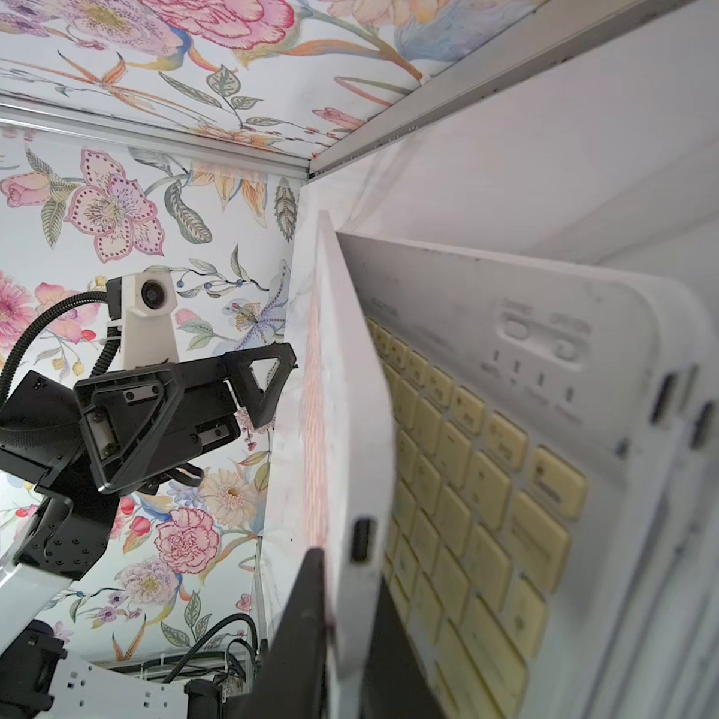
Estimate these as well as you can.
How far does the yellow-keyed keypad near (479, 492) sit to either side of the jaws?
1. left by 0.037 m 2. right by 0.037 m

2

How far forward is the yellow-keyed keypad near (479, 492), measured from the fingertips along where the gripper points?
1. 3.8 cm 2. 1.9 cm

2

